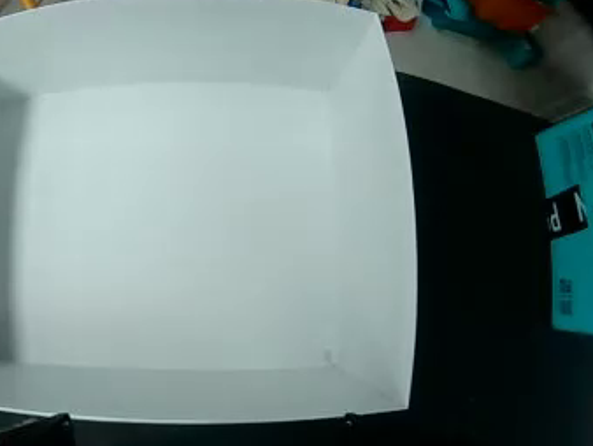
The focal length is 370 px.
Q1. Is the spot at pixel (x=179, y=188) set back farther from the camera than the spot at pixel (x=142, y=20)?
A1. Yep.

Q2. What's the spatial distance between the spot at pixel (x=206, y=176) and the spot at pixel (x=142, y=20) in m? Just the number.
A2. 0.159

Q3. Compared with the spot at pixel (x=448, y=39), is the spot at pixel (x=46, y=86) farther from the camera?
A3. Nope.

Q4. From this vantage point, how far off is the spot at pixel (x=206, y=176) in m? Just the number.
A4. 0.346

Q5. Which is farther out, the spot at pixel (x=442, y=201) or the spot at pixel (x=18, y=30)?
A5. spot at pixel (x=442, y=201)

